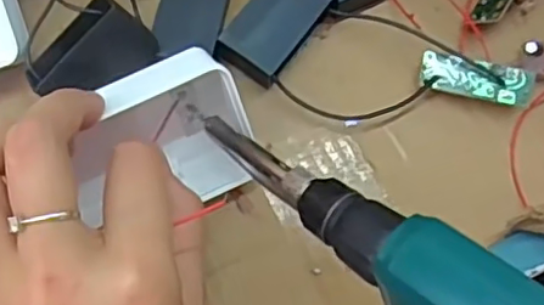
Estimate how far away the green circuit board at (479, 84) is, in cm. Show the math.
Edges: (420, 68), (533, 91)
True span ≈ 4.8 cm
Apparent span = sqrt((533 - 420)^2 + (91 - 68)^2) = 115 px
Focal length ≈ 710 px
Depth = focal length * true span / apparent span = 710 * 4.8 / 115 = 29.6 cm
